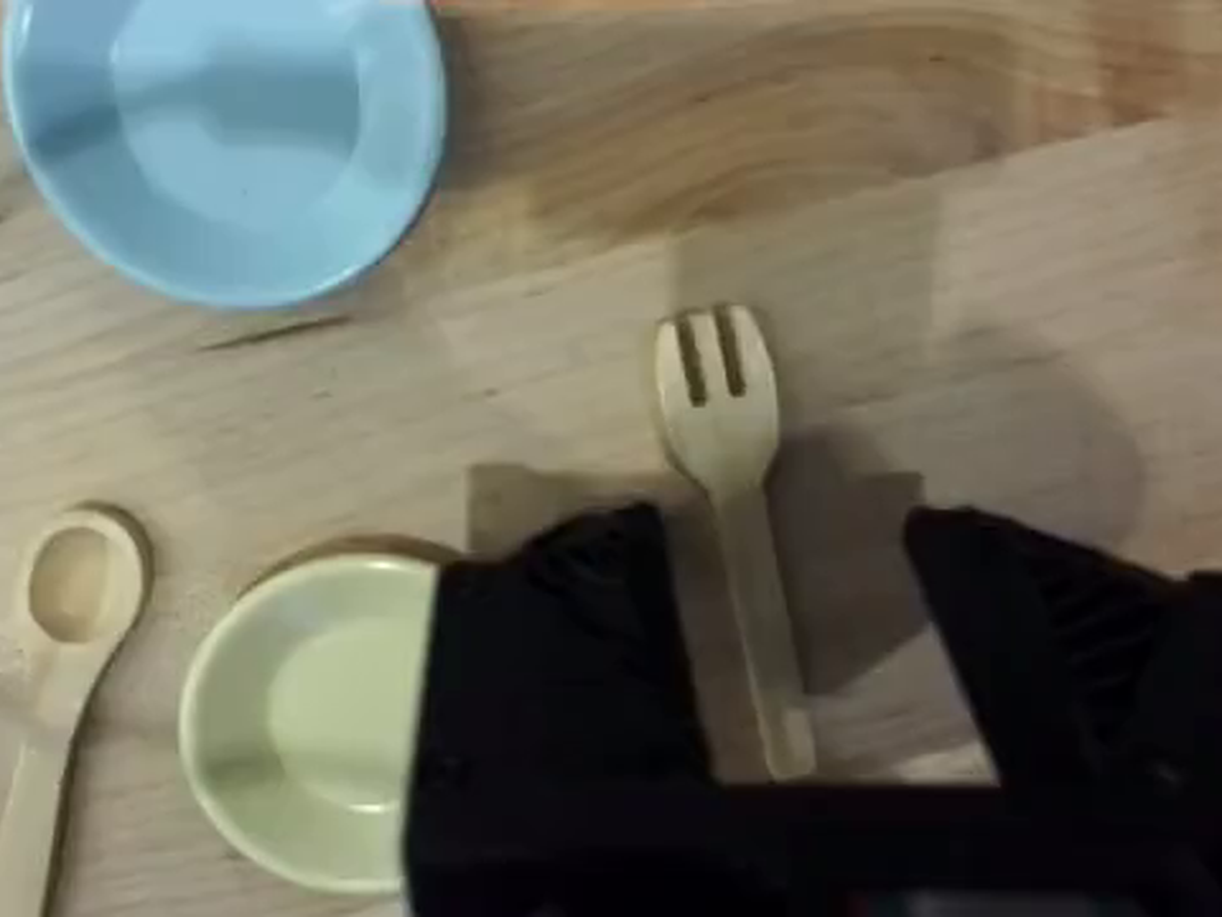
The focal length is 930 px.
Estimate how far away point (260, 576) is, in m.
0.20
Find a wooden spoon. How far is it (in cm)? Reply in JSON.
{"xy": [82, 594], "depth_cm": 19.8}
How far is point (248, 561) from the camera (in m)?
0.20
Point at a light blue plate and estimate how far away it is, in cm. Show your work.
Position in the image: (230, 123)
Edge pixels: (24, 154), (439, 154)
Span in the image = 439 - 24 = 415 px
Physical span: about 7.5 cm
Depth = focal length * physical span / span in the image = 930 * 7.5 / 415 = 16.8 cm
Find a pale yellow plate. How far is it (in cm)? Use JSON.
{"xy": [309, 663], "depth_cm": 20.2}
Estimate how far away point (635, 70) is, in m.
0.19
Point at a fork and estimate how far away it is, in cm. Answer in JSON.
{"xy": [716, 373], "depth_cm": 20.1}
